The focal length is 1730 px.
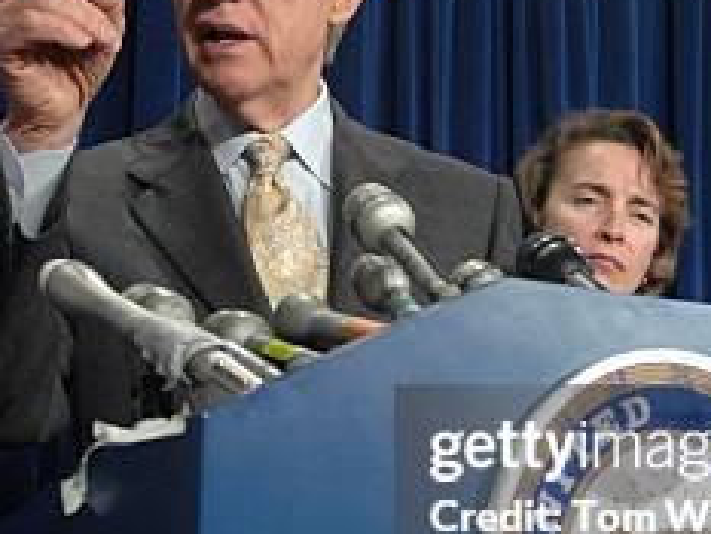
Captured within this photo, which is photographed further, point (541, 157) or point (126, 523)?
point (541, 157)

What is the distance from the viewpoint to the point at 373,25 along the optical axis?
9.98 feet

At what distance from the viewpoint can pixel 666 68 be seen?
349 cm

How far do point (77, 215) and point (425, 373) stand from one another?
2.54 feet

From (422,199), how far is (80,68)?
50cm

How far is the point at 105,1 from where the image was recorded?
4.37 feet

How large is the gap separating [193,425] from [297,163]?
94 cm

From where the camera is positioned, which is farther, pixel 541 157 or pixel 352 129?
pixel 541 157

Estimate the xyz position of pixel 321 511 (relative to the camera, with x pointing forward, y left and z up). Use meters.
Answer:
(0.90, 0.02, -0.13)

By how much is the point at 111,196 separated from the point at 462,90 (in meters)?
1.56

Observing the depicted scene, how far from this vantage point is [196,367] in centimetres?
103

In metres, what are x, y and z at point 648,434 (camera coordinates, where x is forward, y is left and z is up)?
(0.98, -0.16, -0.09)

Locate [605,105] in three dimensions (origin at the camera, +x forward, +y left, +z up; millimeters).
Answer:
(3325, -471, 306)

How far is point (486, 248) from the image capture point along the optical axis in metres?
1.76

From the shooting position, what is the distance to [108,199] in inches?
66.1

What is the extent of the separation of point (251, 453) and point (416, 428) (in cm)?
10

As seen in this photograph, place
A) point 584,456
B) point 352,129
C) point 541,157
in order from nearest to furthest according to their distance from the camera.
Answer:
point 584,456
point 352,129
point 541,157

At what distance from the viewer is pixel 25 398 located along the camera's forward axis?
147cm

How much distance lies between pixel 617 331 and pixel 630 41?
2426 mm

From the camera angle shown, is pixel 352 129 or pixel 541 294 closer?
pixel 541 294

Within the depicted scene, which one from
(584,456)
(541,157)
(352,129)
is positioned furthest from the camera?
(541,157)

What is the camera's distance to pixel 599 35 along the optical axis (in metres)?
3.36

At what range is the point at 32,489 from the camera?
95.9 inches
